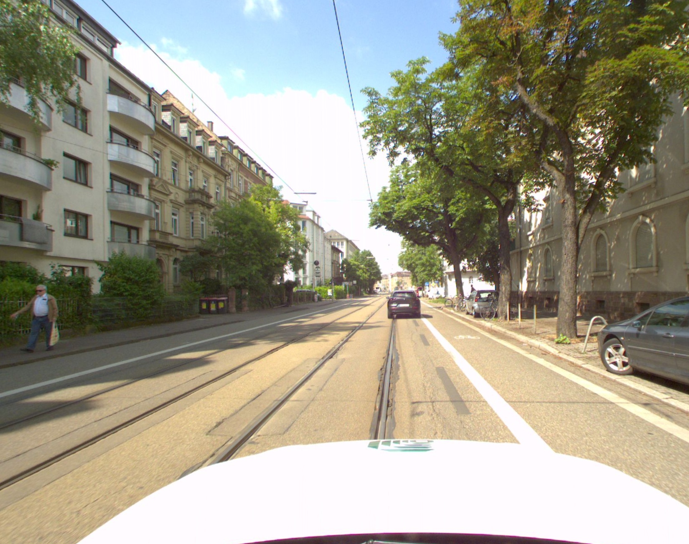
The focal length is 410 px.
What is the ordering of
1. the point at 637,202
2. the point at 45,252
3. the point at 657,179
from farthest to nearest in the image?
1. the point at 45,252
2. the point at 637,202
3. the point at 657,179

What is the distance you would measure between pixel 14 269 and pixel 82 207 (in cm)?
709

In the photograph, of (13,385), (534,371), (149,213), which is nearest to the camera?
(534,371)

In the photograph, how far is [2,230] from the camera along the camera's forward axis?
18.3 metres

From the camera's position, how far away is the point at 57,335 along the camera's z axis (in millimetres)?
12031

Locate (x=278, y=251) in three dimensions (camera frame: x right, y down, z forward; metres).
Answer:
(-4.94, -1.57, 32.94)

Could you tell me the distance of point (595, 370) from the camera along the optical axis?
704 centimetres

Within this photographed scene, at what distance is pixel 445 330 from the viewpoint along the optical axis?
596 inches

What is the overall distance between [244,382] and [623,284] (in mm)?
14585

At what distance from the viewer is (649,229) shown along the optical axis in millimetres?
13121

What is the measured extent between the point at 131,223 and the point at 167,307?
9.56 m

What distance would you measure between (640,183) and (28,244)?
24.9m

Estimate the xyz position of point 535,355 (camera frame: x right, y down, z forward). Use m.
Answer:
(4.51, 1.95, 8.92)

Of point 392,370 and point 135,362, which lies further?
point 135,362

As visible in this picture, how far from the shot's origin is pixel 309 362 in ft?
29.5

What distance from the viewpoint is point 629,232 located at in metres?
14.1

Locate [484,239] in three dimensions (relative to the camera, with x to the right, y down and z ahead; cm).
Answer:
(1236, -280, 3402)

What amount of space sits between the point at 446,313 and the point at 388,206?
27.6 feet

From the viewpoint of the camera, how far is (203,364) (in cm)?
908

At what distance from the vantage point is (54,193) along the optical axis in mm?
22219

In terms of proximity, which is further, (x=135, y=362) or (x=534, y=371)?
(x=135, y=362)

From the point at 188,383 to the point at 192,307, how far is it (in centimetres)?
1750

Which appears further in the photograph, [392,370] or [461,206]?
[461,206]
